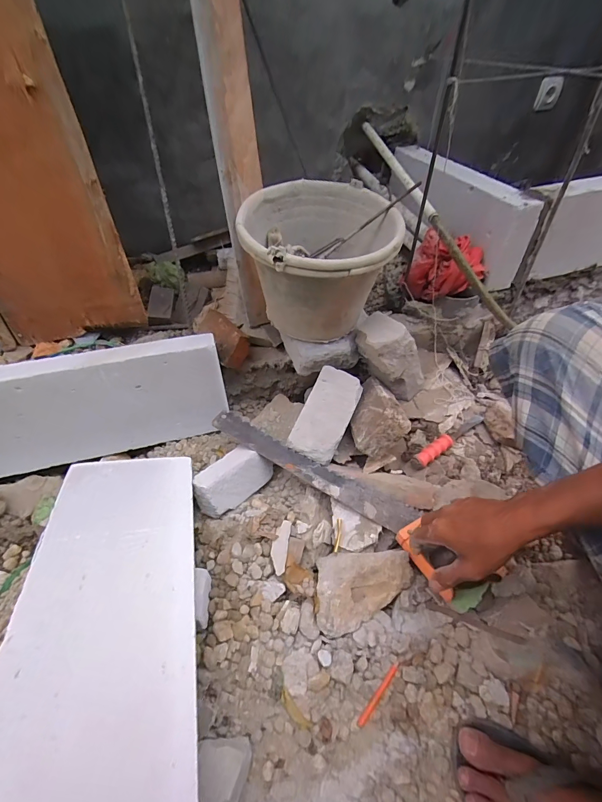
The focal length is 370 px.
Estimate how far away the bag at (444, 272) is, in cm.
91.3
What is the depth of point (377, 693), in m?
0.498
